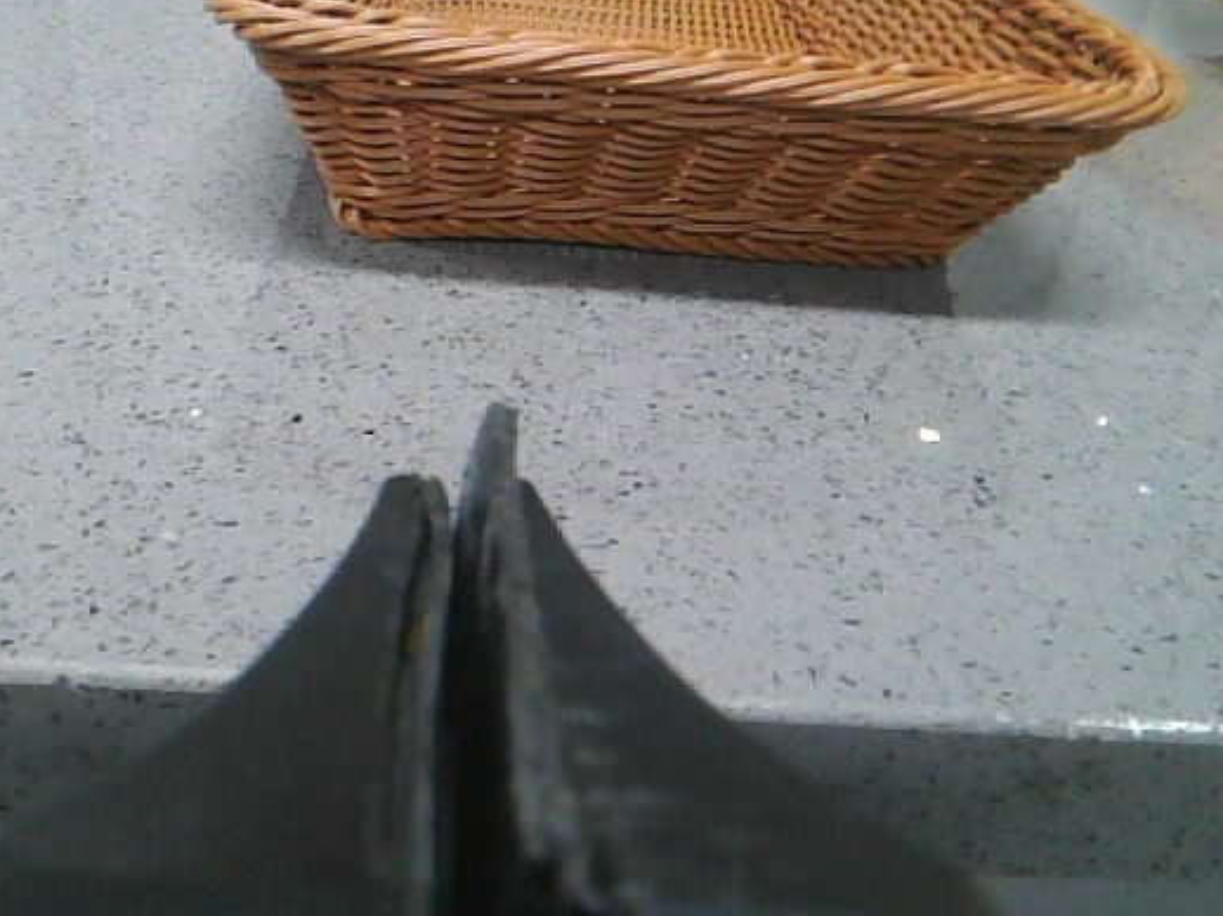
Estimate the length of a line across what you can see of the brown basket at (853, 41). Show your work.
True size ≈ 22.9 cm
Opposite edges: (223, 19), (1178, 73)
Size in pixels = √((1178 − 223)² + (73 − 19)²) = 957 px
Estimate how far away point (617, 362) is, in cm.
27.3
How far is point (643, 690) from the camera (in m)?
0.077
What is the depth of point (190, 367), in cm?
25.8
